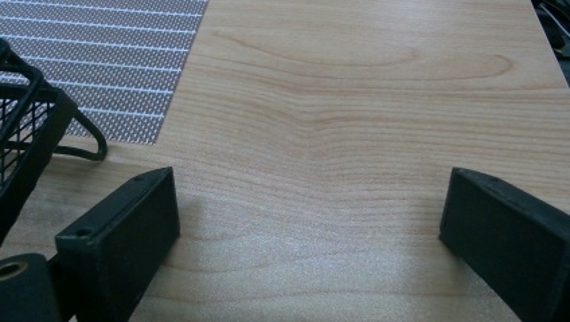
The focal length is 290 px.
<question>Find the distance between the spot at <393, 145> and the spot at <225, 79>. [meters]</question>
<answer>Around 0.077 meters, point to point.</answer>
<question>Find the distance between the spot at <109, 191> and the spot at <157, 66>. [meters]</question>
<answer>Around 0.061 meters, point to point.</answer>
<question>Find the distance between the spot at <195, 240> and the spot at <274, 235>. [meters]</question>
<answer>Around 0.027 meters, point to point.</answer>
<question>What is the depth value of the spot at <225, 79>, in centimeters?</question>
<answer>Around 12.9 centimeters.</answer>
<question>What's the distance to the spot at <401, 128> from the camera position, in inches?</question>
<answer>4.6 inches from the camera.</answer>
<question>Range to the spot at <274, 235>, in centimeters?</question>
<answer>It's about 9.8 centimeters away.</answer>
